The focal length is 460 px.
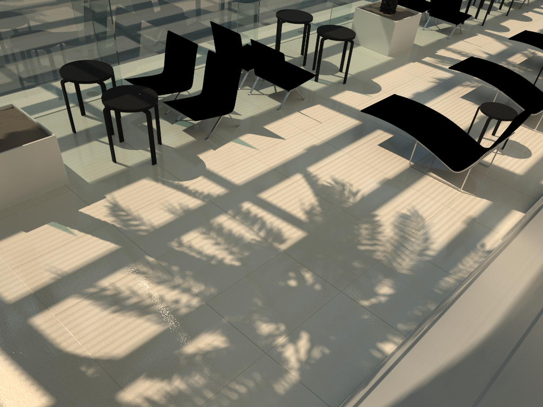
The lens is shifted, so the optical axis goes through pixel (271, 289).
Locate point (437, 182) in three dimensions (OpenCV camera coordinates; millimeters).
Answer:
(2294, -1481, 6399)

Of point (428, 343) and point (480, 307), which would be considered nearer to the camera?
point (480, 307)

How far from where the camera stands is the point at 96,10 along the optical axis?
6317mm

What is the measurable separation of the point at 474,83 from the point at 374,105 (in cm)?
334

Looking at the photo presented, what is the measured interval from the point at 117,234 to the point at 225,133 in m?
2.60

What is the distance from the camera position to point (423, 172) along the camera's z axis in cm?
652

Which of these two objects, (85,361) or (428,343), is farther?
(85,361)

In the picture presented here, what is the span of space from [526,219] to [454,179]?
152 inches

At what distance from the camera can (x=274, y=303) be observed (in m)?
4.62

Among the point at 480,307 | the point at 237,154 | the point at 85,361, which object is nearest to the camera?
the point at 480,307

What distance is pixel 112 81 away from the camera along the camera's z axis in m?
6.51

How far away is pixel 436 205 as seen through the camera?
237 inches

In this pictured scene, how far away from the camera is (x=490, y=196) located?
20.6 feet

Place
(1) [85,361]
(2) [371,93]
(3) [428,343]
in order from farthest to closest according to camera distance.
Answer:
(2) [371,93]
(1) [85,361]
(3) [428,343]

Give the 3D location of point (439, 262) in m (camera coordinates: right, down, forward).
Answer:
(1.91, -0.31, 5.26)

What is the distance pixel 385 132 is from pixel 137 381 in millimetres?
5525

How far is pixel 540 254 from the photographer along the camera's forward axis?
681mm

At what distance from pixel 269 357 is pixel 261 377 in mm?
213

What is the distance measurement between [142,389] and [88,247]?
1900 mm

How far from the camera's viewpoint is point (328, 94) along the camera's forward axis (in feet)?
26.4

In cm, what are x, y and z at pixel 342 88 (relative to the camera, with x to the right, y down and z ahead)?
(126, -360, 826)

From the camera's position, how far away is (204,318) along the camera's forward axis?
14.5 ft

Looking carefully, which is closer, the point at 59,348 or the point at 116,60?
the point at 59,348
